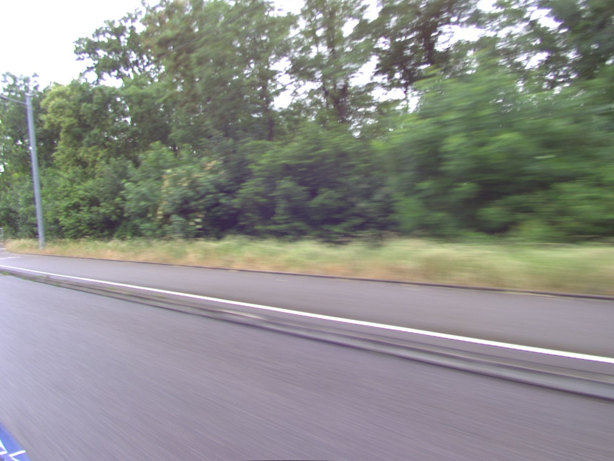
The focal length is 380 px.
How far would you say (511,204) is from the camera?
922 cm

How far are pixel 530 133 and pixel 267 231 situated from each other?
26.8 ft

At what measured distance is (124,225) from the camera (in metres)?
19.8

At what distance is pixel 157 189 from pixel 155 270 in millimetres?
4700

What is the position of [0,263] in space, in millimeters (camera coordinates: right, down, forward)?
(-14171, 1502, 17103)

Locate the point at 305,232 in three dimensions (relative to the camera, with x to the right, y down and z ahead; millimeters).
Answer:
(-69, 69, 13302)

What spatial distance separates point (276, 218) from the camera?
12170 mm

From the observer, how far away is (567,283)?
6.26 metres

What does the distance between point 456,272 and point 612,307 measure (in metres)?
2.39

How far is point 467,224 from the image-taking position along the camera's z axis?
10.4m

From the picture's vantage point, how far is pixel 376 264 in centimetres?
840

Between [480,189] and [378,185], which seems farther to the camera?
[378,185]

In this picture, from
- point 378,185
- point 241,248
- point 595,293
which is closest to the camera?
point 595,293

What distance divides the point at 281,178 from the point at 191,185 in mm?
4021

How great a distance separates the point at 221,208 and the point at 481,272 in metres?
10.4

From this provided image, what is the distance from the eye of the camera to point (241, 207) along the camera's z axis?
14358 mm

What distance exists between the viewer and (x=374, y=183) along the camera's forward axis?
42.7 feet

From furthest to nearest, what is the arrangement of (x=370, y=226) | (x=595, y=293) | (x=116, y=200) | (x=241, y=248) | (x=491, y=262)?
(x=116, y=200), (x=370, y=226), (x=241, y=248), (x=491, y=262), (x=595, y=293)

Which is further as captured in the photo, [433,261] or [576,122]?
[576,122]

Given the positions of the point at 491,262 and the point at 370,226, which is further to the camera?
the point at 370,226

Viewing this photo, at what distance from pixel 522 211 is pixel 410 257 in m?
3.14

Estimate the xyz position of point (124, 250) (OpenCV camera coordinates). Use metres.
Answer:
(-7.48, 0.78, 15.33)

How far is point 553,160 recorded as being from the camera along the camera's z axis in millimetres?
8675
